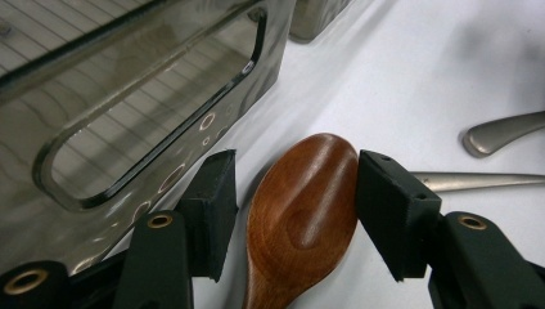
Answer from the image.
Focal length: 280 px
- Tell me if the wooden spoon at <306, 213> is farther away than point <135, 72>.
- yes
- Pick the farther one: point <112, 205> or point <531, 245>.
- point <531, 245>
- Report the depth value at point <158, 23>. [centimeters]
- 6.2 centimetres
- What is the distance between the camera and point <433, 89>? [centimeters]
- 18.0 centimetres
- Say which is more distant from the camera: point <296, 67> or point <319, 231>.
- point <296, 67>
